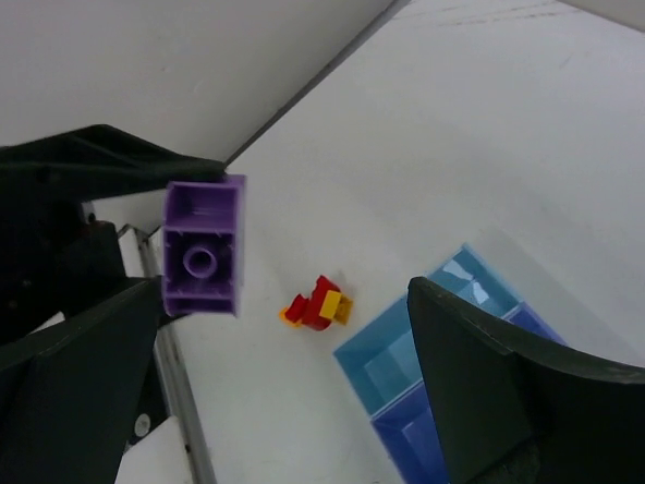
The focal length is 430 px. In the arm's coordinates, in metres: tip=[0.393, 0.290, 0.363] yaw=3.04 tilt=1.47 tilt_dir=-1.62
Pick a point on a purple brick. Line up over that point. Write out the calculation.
Purple brick: pixel (203, 226)
Going straight down, the gripper lands at: (473, 426)
Error right in the picture ≈ -0.042 m
Error up in the picture ≈ 0.042 m
Picture right, in the arm's axes = (cos(yaw), sin(yaw)) = (cos(3.04), sin(3.04)) = (-0.995, 0.101)
Picture up, in the arm's axes = (-sin(yaw), cos(yaw)) = (-0.101, -0.995)
Move = error right * picture right + error up * picture up = -0.042 * (-0.995, 0.101) + 0.042 * (-0.101, -0.995) = (0.038, -0.046) m
Goal = tip + move = (0.393, 0.290) + (0.038, -0.046) = (0.431, 0.244) m
Distance to move = sqrt(0.038^2 + (-0.046)^2) = 0.060 m
Lined up to begin with (within 0.02 m)? 0.060 >= 0.02, so no
